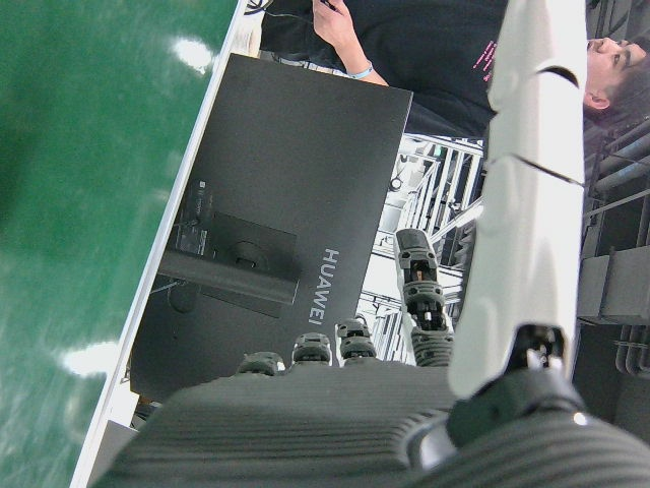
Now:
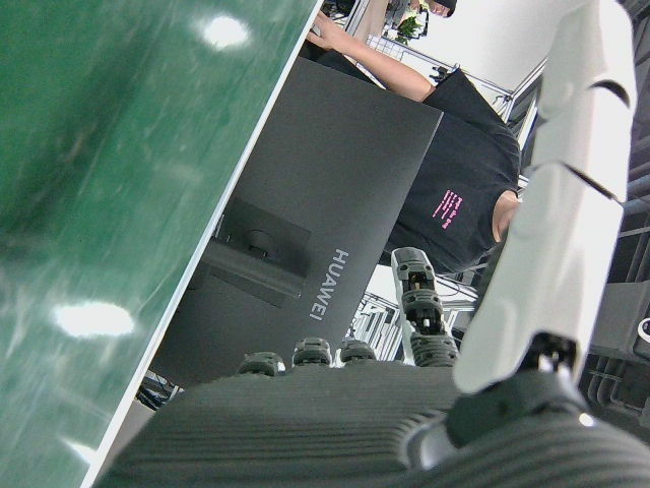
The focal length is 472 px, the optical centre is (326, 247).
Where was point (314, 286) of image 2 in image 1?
[308, 290]
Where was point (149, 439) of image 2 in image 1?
on the gripper
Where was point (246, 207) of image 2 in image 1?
[228, 220]
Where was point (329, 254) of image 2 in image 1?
[319, 255]
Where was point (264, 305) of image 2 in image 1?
[260, 317]
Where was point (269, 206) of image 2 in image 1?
[251, 215]
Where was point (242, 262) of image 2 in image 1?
[228, 276]
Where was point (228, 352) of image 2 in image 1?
[230, 371]
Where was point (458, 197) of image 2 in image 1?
hidden
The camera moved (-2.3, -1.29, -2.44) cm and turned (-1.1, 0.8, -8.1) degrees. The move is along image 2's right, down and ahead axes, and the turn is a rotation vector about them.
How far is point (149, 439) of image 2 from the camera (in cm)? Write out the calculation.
Same point in image 1: it moves with the camera, so can't triangulate
Depth by eye ~ 8.0 cm
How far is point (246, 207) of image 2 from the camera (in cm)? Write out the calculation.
Same point in image 1: (228, 220)
Lens distortion: small
With the camera's turn undone = (228, 220) rotated by (1.1, -0.8, 8.1) degrees = (226, 197)
Parallax in x = 226 - 246 = -20 px
Pixels from centre = 226 - 326 = -100 px
Depth = (focal length * move right - pixels from centre * move ahead) / parallax = (472 * (-2.3) - (-100) * (-2.44)) / (-20) = (-1085.6 - 244) / (-20) = -1329.6 / (-20) = 66.5 cm
